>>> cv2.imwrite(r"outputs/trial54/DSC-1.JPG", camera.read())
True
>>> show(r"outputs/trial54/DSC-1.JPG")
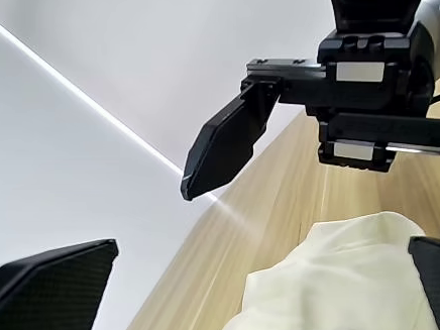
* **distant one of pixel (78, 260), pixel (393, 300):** Pixel (393, 300)
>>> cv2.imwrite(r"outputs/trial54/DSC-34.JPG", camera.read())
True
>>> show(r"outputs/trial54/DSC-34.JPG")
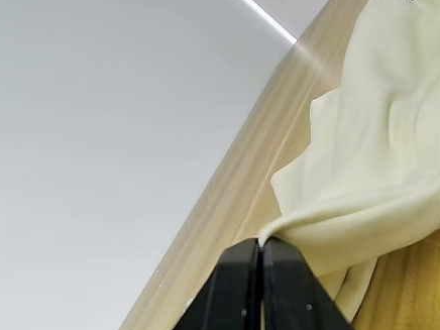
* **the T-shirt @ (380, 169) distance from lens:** 15.6 centimetres
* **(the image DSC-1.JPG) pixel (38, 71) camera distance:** 109.8 centimetres
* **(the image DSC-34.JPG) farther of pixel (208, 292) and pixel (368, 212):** Pixel (368, 212)
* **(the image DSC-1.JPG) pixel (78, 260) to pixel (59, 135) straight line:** 100.8 centimetres
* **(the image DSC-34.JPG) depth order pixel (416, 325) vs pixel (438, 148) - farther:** Pixel (438, 148)
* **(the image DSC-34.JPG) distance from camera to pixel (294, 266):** 6.9 centimetres
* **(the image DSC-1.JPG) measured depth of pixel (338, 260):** 23.7 centimetres
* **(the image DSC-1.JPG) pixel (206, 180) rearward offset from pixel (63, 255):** 7.8 centimetres
